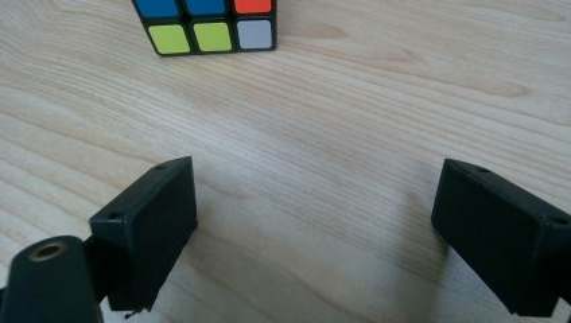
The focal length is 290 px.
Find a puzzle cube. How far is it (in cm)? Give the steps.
Pixel: (193, 27)
Edge pixels: (144, 28), (275, 28)
Span in the image = 275 - 144 = 131 px
Physical span ≈ 5.4 cm
Depth = focal length * physical span / span in the image = 290 * 5.4 / 131 = 12.0 cm
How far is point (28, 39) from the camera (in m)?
0.142
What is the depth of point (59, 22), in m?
0.148
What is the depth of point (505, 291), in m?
0.065
